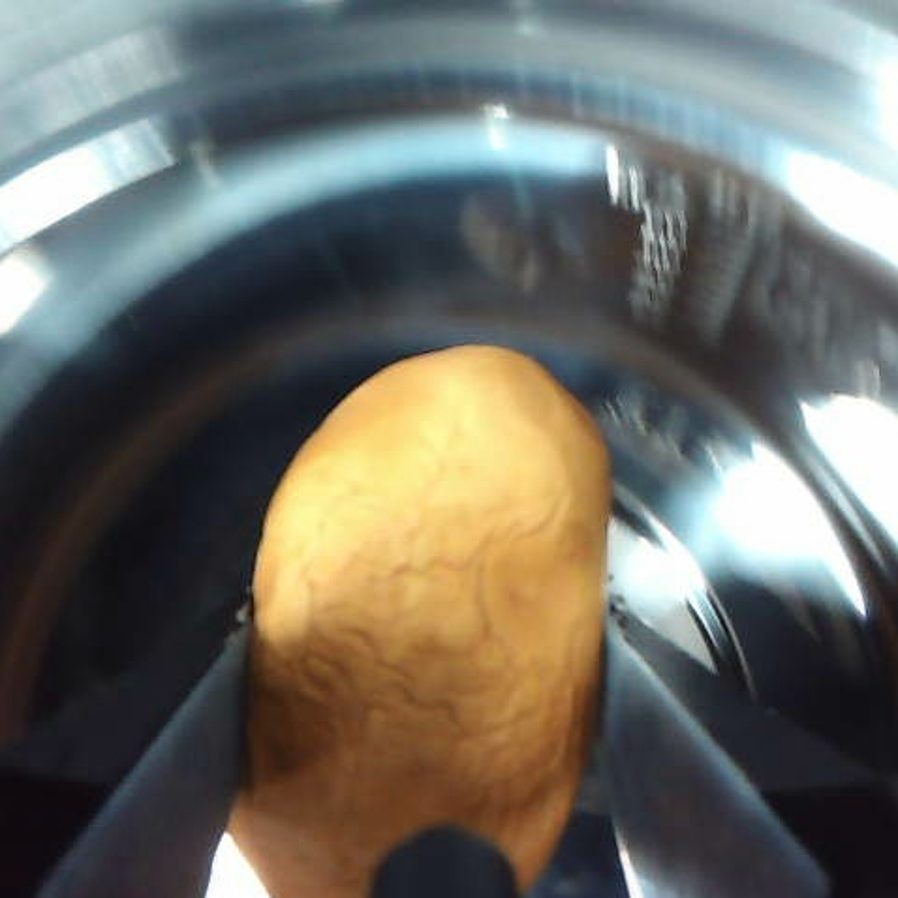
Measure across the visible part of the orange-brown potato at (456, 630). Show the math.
Actual size ~ 4.5 cm
Edges: (252, 610), (603, 646)
Size in pixels = sqrt((603 - 252)**2 + (646 - 610)**2) = 353 px
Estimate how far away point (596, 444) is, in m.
0.118
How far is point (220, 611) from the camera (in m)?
0.120
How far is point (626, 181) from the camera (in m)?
0.143
